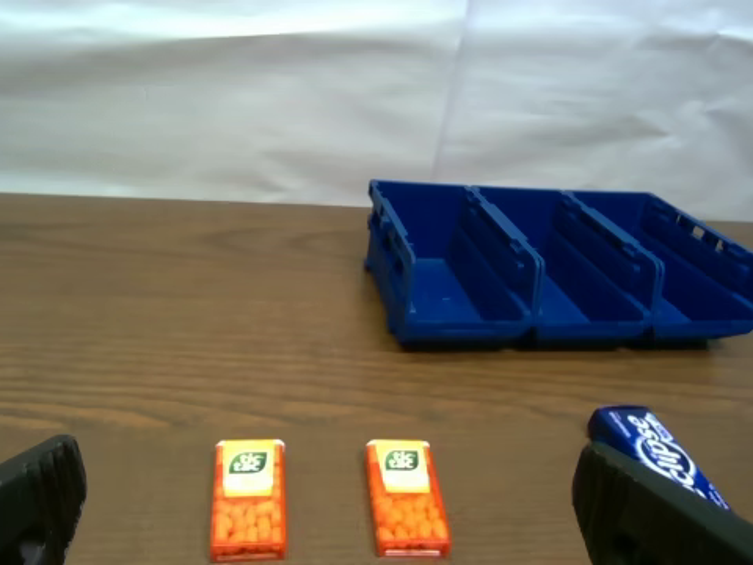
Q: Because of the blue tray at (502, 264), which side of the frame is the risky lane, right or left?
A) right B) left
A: A
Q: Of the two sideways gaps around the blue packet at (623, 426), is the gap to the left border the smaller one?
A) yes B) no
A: B
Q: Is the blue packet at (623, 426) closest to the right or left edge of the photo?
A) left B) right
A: B
